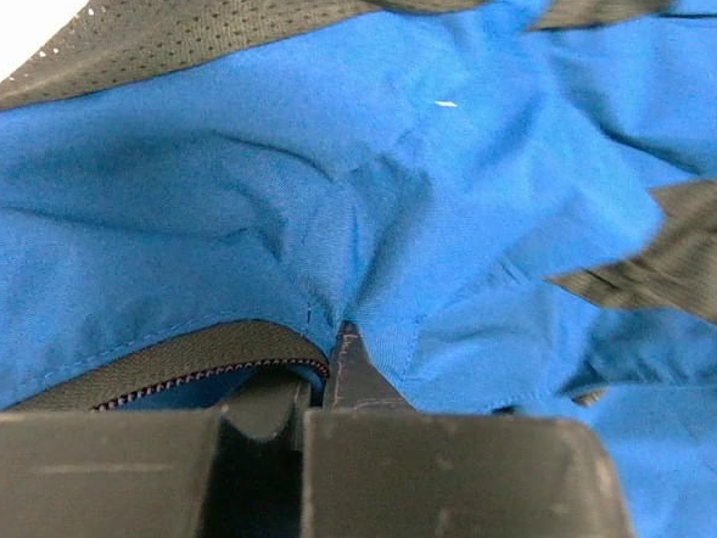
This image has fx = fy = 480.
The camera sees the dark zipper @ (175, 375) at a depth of 0.089 m.
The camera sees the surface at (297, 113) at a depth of 0.143 m.
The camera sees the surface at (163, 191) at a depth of 0.134 m.
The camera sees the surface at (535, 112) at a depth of 0.175 m.
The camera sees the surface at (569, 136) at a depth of 0.181 m.
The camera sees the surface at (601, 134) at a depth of 0.188 m.
